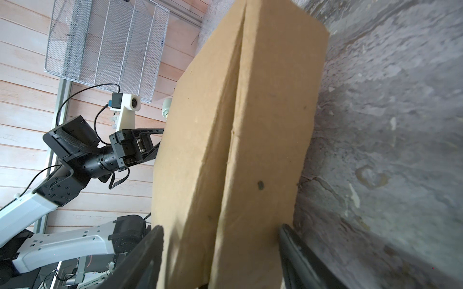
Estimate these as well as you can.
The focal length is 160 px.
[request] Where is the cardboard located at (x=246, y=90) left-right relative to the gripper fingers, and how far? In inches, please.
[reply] 0.5 in to the right
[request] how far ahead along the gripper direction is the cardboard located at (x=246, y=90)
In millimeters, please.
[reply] approximately 16 mm
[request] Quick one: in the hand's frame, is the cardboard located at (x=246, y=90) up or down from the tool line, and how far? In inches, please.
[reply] 2.9 in up
